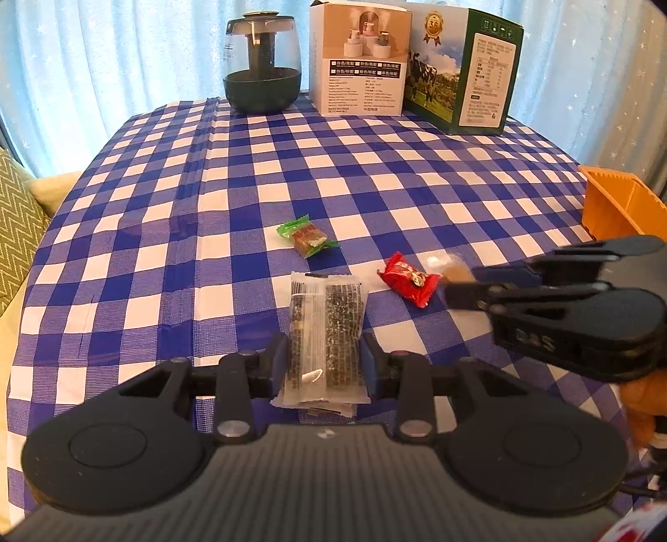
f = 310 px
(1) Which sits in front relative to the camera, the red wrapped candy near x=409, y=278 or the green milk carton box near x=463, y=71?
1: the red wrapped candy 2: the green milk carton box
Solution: 1
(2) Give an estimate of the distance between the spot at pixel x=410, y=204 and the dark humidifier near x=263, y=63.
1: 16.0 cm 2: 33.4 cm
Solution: 2
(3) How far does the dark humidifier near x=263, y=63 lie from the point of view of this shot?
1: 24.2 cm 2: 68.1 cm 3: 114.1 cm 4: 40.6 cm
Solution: 4
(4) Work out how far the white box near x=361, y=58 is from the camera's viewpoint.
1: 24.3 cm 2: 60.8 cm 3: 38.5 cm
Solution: 3
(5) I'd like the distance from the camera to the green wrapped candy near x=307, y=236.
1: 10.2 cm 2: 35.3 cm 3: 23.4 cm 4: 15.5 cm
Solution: 3
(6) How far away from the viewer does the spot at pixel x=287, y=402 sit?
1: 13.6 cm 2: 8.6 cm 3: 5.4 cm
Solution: 1
